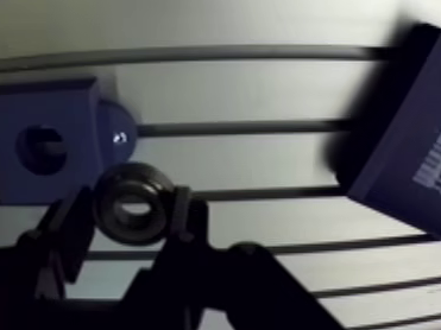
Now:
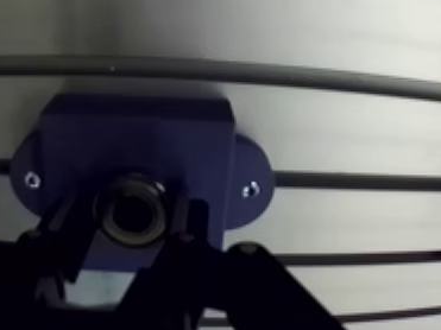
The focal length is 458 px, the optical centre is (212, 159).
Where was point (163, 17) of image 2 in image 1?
[48, 28]
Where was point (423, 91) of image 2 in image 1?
[247, 54]
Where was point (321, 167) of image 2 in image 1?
[173, 120]
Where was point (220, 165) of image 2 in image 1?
[86, 118]
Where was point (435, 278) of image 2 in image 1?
[309, 213]
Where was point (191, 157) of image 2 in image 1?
[67, 114]
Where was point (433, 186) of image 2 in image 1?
[278, 130]
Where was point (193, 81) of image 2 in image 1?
[72, 67]
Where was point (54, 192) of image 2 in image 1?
out of view
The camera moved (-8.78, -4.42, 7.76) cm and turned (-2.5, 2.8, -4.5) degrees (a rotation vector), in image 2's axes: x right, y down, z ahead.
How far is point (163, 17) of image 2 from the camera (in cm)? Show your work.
In image 1: (48, 28)
Lens distortion: too large to triangulate
Depth ≈ 17.4 cm
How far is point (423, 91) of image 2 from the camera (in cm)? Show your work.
In image 1: (247, 54)
Lens distortion: too large to triangulate
Depth ≈ 20.1 cm
